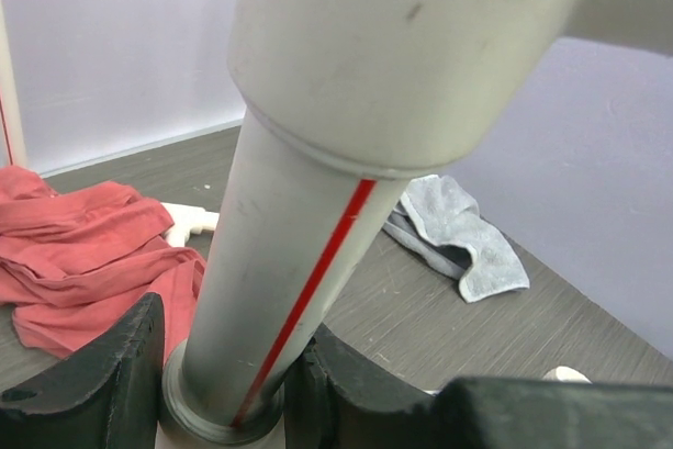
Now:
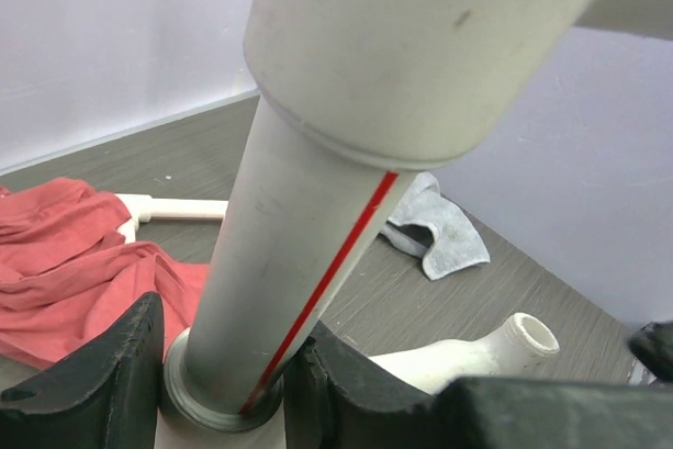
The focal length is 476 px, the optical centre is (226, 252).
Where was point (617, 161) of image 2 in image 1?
[671, 191]
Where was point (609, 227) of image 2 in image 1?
[660, 259]
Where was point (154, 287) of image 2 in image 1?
[191, 291]
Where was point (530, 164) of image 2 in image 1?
[576, 190]
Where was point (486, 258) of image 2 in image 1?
[526, 283]
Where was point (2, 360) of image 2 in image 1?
[42, 354]
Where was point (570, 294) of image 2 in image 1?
[614, 326]
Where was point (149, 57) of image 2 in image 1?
[196, 69]
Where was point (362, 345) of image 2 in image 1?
[395, 364]
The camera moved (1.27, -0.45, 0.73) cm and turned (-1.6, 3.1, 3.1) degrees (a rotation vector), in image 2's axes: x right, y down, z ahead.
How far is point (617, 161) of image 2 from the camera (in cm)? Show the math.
In image 1: (671, 191)
Lens distortion: small
Corrected for the turn = (671, 191) rotated by (1.6, -3.1, -3.1) degrees = (623, 158)
Parallax in x = 623 - 617 = 6 px, too small to triangulate
Estimated depth ≈ 62.6 cm
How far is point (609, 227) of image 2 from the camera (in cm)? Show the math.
In image 1: (660, 259)
Lens distortion: small
Corrected for the turn = (660, 259) rotated by (1.6, -3.1, -3.1) degrees = (615, 224)
Parallax in x = 615 - 609 = 6 px, too small to triangulate
Estimated depth ≈ 66.3 cm
